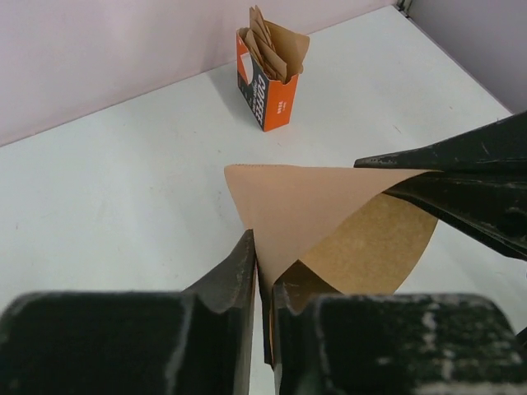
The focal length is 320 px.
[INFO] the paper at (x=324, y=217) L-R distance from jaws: 21 mm to the right
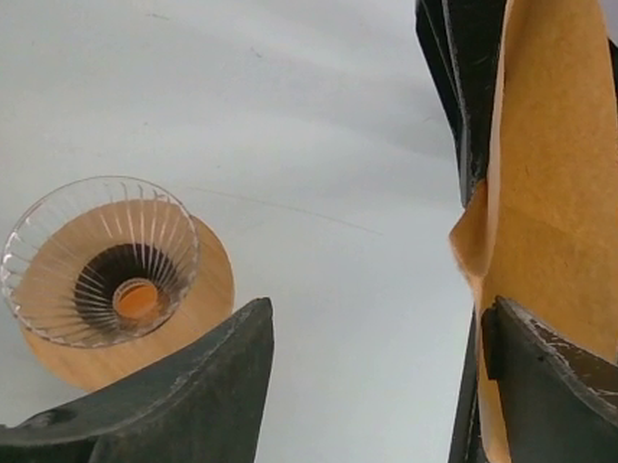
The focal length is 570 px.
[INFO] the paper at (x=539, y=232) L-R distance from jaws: 40 mm to the right
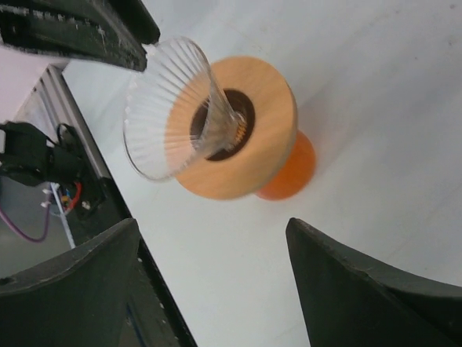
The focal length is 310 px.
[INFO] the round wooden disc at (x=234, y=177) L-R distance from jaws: 17 mm to the right
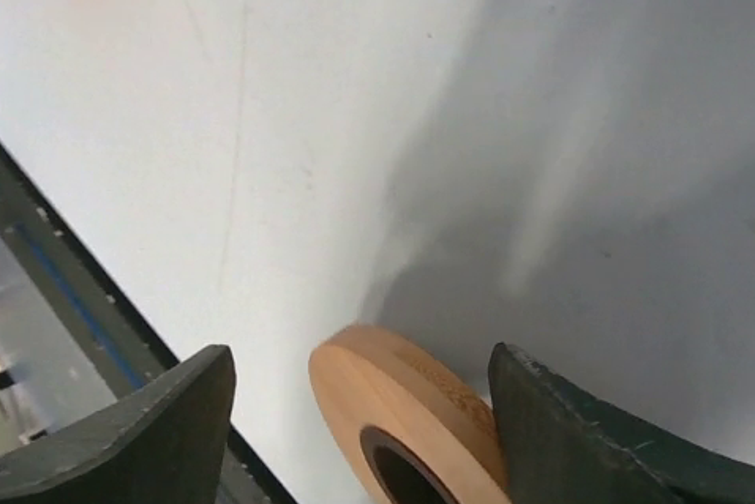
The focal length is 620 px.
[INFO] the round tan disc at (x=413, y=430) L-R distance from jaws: 14 mm to the right
